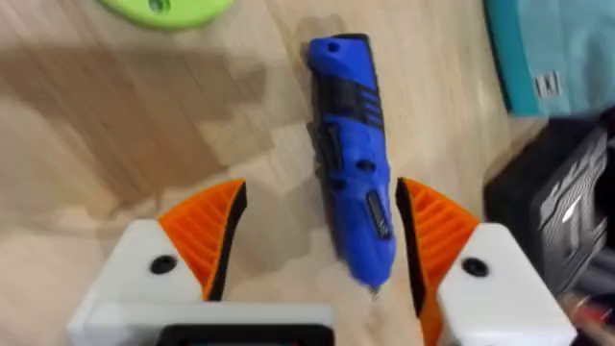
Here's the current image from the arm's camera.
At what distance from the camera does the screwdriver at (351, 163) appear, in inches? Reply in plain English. In this image, the depth of the screwdriver at (351, 163) is roughly 9.7in.
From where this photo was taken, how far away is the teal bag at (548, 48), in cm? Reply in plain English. From the viewpoint of this photo, the teal bag at (548, 48) is 32.7cm away.
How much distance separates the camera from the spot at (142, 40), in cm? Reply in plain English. From the viewpoint of this photo, the spot at (142, 40) is 18.5cm away.
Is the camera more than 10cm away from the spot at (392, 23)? yes
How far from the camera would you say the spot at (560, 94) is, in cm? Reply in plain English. From where the picture was taken, the spot at (560, 94) is about 35.9cm away.
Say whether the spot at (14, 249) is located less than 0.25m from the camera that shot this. yes
